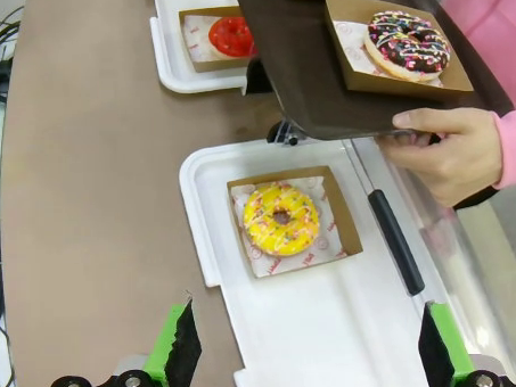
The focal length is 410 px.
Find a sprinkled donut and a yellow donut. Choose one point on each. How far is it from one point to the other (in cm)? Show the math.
Sprinkled donut: at (402, 41), depth: about 39.3 cm
Yellow donut: at (280, 215), depth: about 49.9 cm
Offset across the image: about 22.3 cm
Depth offset = 49.9 - 39.3 = 10.6 cm
Straight-line distance = sqrt(offset across the image^2 + depth offset^2) = sqrt(22.3^2 + 10.6^2) = 24.7 cm
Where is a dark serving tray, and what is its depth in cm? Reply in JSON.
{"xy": [291, 31], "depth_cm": 40.7}
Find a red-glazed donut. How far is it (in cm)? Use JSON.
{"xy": [229, 35], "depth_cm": 62.7}
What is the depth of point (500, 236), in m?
1.813
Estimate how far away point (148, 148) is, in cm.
53.8
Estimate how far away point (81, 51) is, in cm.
58.7
